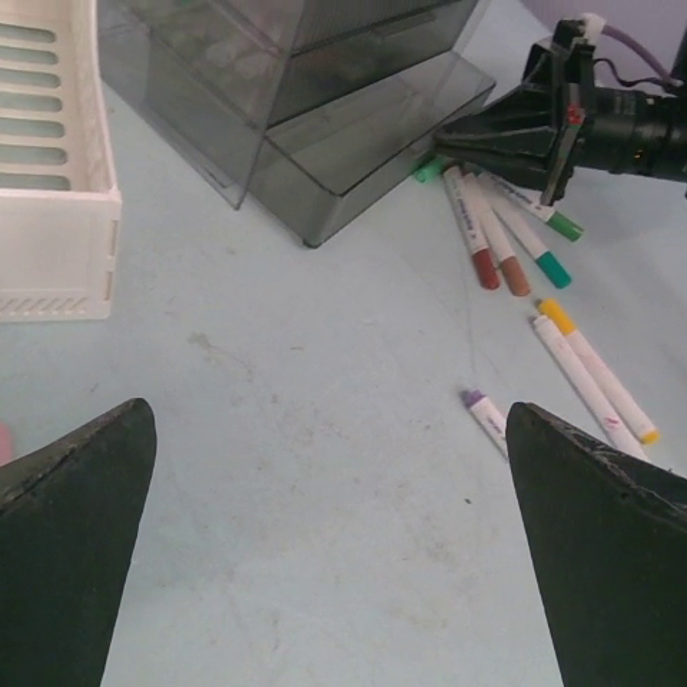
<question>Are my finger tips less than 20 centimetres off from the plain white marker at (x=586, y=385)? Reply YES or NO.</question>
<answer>NO.</answer>
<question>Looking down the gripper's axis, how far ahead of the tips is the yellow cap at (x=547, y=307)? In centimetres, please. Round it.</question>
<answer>About 23 centimetres, forward only.</answer>
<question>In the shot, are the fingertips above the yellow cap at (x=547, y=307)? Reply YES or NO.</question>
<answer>NO.</answer>
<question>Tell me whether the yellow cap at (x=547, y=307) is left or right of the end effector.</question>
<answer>Right!</answer>
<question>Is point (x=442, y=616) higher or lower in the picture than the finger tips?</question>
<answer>Point (x=442, y=616) is lower in the picture.</answer>
